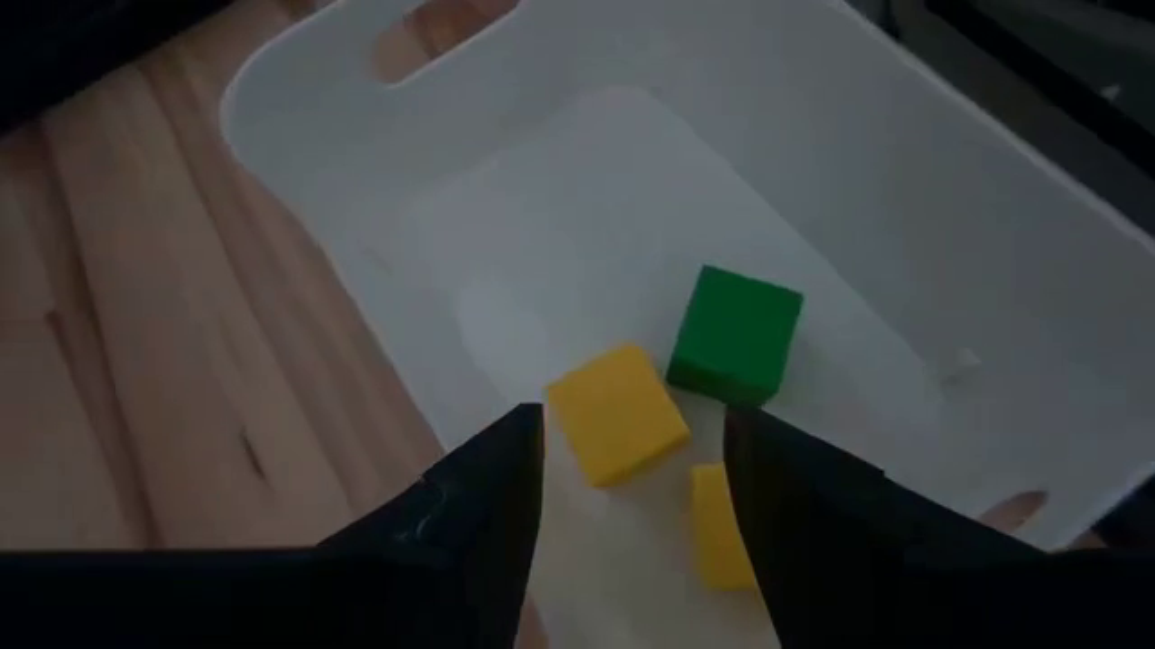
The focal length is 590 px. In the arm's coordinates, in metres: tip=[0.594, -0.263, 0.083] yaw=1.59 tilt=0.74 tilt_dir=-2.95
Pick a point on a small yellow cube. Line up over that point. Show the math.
Small yellow cube: at (610, 404)
Going straight down, the gripper lands at: (650, 464)
Error right in the picture ~ -0.010 m
Error up in the picture ~ 0.016 m
Picture right, in the arm's axes = (cos(yaw), sin(yaw)) = (cos(1.59), sin(1.59)) = (-0.019, 1.000)
Picture up, in the arm's axes = (-sin(yaw), cos(yaw)) = (-1.000, -0.019)
Move = error right * picture right + error up * picture up = -0.010 * (-0.019, 1.000) + 0.016 * (-1.000, -0.019) = (-0.016, -0.010) m
New position = tip + move = (0.594, -0.263) + (-0.016, -0.010) = (0.578, -0.273) m
Length of the move = sqrt((-0.016)**2 + (-0.010)**2) = 0.019 m
Lined up before moving (within 0.02 m)? 0.019 < 0.02, so yes
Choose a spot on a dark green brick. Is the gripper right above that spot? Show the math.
Dark green brick: at (735, 334)
Going straight down, the gripper lands at: (650, 464)
Error right in the picture ~ 0.025 m
Error up in the picture ~ 0.035 m
Picture right, in the arm's axes = (cos(yaw), sin(yaw)) = (cos(1.59), sin(1.59)) = (-0.019, 1.000)
Picture up, in the arm's axes = (-sin(yaw), cos(yaw)) = (-1.000, -0.019)
Move = error right * picture right + error up * picture up = 0.025 * (-0.019, 1.000) + 0.035 * (-1.000, -0.019) = (-0.035, 0.024) m
New position = tip + move = (0.594, -0.263) + (-0.035, 0.024) = (0.559, -0.239) m
Length of the move = sqrt((-0.035)**2 + 0.024**2) = 0.042 m
Lined up (within 0.02 m)? 0.042 >= 0.02, so no
